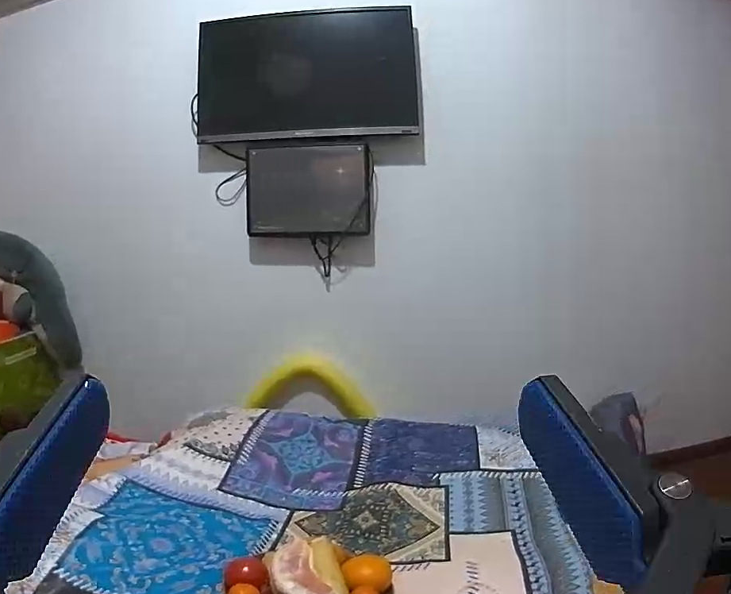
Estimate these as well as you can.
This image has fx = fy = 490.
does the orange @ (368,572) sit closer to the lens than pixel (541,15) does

Yes.

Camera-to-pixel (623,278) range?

1.58 m.

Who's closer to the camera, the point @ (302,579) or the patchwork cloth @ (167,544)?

The point @ (302,579).

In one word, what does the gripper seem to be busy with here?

Grasping

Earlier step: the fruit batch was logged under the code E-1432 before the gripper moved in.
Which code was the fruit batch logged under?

The fruit batch was logged under the code E-1432.

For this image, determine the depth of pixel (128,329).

1.66 m.

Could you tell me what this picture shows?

Two blue-padded gripper jaws reach over a table with a patchwork cloth and some fruit, facing a pale wall with a screen mounted on it.

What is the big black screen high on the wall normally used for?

Watching programmes or videos

